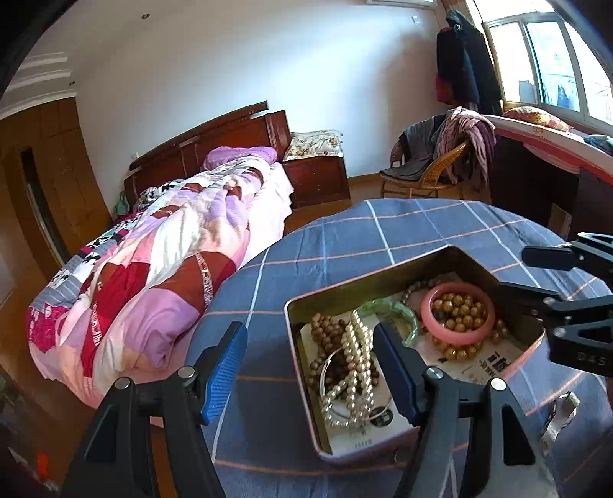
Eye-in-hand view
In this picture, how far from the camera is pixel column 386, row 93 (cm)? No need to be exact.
The depth is 178 cm.
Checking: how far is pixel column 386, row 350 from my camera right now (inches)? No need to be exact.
Roughly 4 in.
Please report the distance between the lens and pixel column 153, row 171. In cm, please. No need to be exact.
It's about 203 cm away.
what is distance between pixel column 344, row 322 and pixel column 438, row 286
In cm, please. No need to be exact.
Approximately 11 cm.
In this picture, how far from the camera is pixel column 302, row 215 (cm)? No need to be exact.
It's 199 cm away.
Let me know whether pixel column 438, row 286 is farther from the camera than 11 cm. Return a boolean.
True
